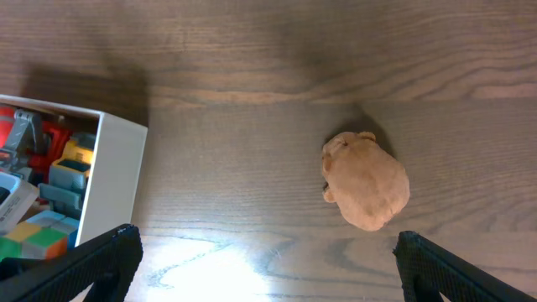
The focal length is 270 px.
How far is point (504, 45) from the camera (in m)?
0.38
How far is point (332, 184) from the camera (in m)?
0.31
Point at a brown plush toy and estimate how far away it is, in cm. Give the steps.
Pixel: (364, 174)
Edges: (327, 142), (393, 215)
Span in pixels = √((393 - 327)² + (215 - 142)²) = 98 px
Physical span ≈ 10.6 cm
Depth = focal length · physical span / span in pixels = 270 · 10.6 / 98 = 29.2 cm
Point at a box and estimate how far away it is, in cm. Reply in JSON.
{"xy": [120, 141], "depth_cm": 30.3}
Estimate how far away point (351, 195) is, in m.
0.29
